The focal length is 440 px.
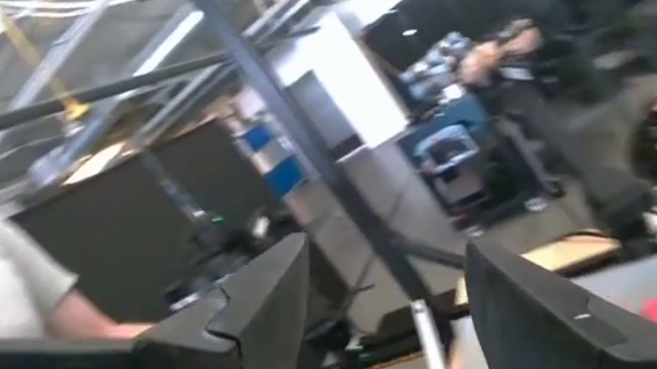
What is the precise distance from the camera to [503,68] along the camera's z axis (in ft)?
2.208

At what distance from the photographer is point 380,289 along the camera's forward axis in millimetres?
3213

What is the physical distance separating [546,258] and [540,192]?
6.748ft

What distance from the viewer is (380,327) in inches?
108.69

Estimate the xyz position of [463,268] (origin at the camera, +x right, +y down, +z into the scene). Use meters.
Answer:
(0.235, 0.146, 0.755)

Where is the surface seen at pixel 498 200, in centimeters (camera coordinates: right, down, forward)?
(110.9, 10.5, 280.6)

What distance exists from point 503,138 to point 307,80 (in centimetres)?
281.5

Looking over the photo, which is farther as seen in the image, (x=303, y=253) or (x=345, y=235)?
(x=345, y=235)

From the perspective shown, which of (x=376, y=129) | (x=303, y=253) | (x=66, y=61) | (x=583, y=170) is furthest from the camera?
(x=376, y=129)

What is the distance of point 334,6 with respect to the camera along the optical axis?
4.758 meters

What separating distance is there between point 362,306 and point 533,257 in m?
2.461

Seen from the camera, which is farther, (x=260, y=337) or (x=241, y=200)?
(x=241, y=200)

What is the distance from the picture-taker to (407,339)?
90.0cm

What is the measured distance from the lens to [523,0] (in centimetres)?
44.7

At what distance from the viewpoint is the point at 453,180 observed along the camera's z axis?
2852mm

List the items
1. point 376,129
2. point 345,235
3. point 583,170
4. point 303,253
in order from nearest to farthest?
point 303,253
point 583,170
point 345,235
point 376,129

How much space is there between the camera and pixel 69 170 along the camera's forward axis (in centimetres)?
486.2

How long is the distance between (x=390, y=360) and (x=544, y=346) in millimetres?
902

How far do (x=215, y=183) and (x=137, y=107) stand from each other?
107.44 inches

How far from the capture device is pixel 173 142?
276.3 cm

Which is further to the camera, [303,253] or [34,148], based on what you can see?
[34,148]

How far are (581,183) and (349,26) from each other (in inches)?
175.19

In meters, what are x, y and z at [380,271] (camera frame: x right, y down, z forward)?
(0.420, 0.690, 3.500)
